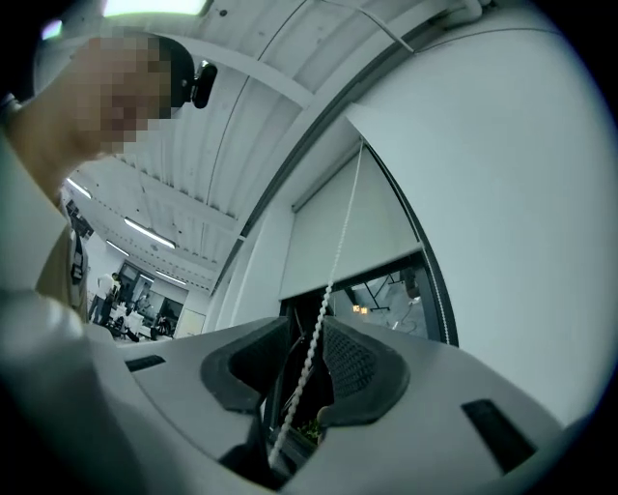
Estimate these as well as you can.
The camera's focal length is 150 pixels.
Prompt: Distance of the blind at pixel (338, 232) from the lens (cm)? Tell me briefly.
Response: The range from the camera to the blind at pixel (338, 232) is 64.7 cm.

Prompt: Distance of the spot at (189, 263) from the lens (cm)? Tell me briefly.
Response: The range from the camera to the spot at (189, 263) is 364.4 cm.

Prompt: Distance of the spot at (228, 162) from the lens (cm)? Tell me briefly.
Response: The range from the camera to the spot at (228, 162) is 127.0 cm.

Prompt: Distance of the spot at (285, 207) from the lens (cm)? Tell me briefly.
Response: The range from the camera to the spot at (285, 207) is 120.1 cm.

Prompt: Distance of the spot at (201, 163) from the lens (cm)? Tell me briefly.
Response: The range from the camera to the spot at (201, 163) is 126.8 cm.

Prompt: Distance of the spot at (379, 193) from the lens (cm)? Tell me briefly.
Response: The range from the camera to the spot at (379, 193) is 52.2 cm.

